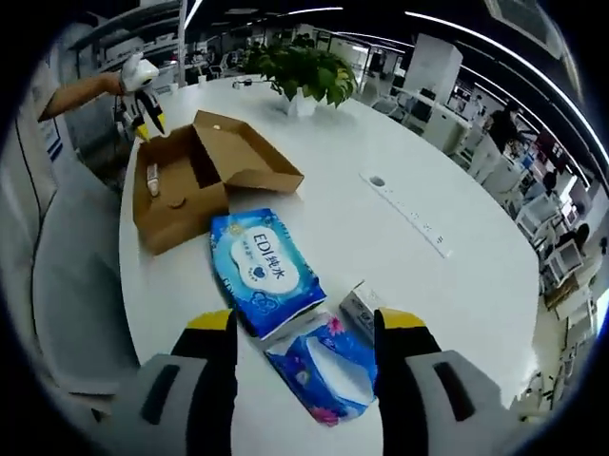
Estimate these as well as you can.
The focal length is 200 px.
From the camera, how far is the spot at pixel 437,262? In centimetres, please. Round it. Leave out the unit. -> 34
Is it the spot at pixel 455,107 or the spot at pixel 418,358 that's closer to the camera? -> spot at pixel 418,358
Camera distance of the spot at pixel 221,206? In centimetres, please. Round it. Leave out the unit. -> 30
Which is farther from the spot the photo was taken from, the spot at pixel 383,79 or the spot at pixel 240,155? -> spot at pixel 383,79
